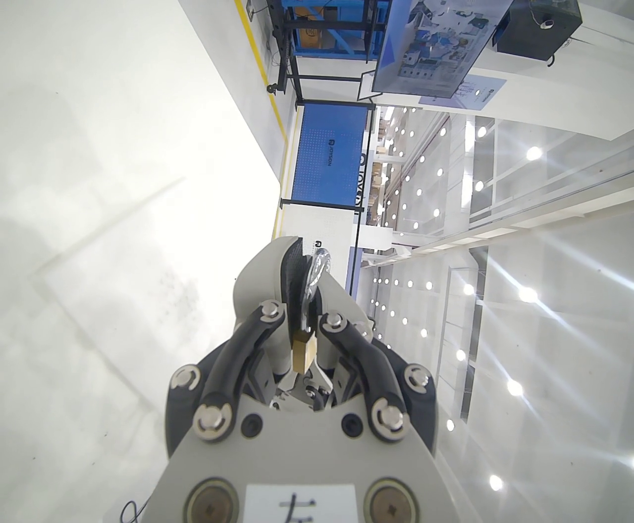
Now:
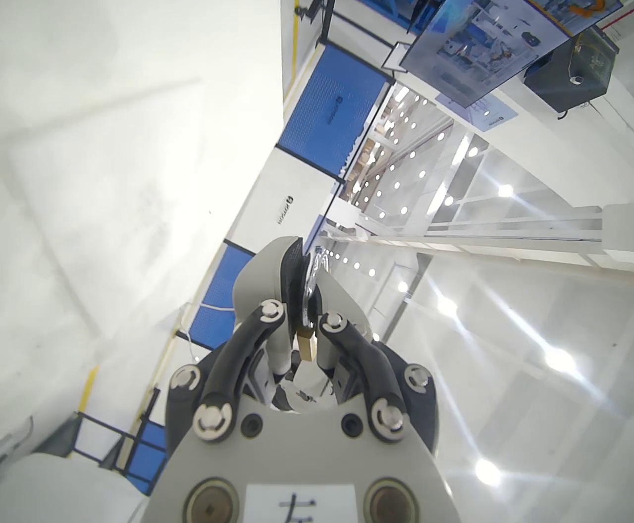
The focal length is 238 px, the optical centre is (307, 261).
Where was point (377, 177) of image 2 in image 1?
[397, 192]
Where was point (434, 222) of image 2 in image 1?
[473, 212]
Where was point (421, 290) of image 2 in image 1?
[491, 286]
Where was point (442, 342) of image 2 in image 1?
[540, 336]
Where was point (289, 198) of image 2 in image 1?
[317, 242]
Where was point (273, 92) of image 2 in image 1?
[256, 163]
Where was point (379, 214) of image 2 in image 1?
[412, 225]
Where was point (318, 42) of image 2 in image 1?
[296, 105]
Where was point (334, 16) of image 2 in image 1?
[301, 79]
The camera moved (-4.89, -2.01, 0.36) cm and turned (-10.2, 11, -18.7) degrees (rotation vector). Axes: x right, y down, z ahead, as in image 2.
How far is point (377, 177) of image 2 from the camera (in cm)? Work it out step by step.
In image 1: (397, 192)
Lens distortion: small
Without the rotation = (397, 192) rotated by (10.2, -11, 18.7) degrees = (376, 176)
Disparity in x = 376 - 377 = -1 px, too small to triangulate
Depth by eye: about 576.3 cm
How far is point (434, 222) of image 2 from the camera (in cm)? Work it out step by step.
In image 1: (473, 212)
Lens distortion: small
Without the rotation = (473, 212) rotated by (10.2, -11, 18.7) degrees = (429, 220)
Disparity in x = 429 - 434 = -5 px, too small to triangulate
Depth by eye: about 453.8 cm
